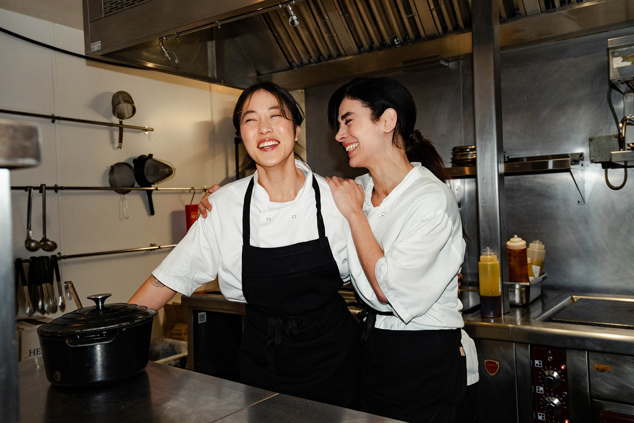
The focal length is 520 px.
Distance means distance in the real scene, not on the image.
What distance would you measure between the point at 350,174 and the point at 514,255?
1507 millimetres

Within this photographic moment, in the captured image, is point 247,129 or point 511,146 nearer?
point 247,129

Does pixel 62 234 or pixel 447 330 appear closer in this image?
pixel 447 330

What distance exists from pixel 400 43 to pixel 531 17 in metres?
0.71

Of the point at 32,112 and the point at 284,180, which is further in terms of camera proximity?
the point at 32,112

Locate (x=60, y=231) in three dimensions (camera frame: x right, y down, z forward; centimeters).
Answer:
(-166, 13, 333)

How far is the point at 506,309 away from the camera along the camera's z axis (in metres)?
2.29

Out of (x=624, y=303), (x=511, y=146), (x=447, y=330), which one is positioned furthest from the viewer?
(x=511, y=146)

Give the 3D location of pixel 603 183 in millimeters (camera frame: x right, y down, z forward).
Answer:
(1569, -153, 2842)

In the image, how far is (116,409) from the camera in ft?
4.10

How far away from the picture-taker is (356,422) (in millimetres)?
1105

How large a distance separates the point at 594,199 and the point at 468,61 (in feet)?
3.66

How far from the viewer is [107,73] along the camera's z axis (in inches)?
144

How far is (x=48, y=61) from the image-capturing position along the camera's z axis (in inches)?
132

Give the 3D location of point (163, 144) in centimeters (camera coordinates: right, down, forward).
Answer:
(-118, -51, 396)

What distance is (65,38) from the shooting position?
346 cm

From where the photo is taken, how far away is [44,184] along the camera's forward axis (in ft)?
10.4

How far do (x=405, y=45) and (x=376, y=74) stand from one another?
685 mm

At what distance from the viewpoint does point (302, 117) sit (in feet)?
6.16

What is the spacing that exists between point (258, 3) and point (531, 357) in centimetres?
178

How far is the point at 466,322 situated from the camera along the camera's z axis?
86.0 inches

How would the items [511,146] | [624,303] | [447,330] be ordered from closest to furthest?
[447,330] → [624,303] → [511,146]

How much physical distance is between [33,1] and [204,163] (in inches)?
66.0
